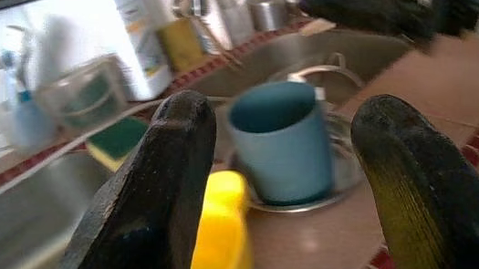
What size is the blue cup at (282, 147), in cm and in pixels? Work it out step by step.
Physical span ≈ 11.0 cm
Endpoints: (266, 83), (297, 204)
Span in pixels = √((297 - 266)² + (204 - 83)²) = 125 px
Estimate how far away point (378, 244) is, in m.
0.275
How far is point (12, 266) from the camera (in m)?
0.547
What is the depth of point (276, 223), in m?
0.315
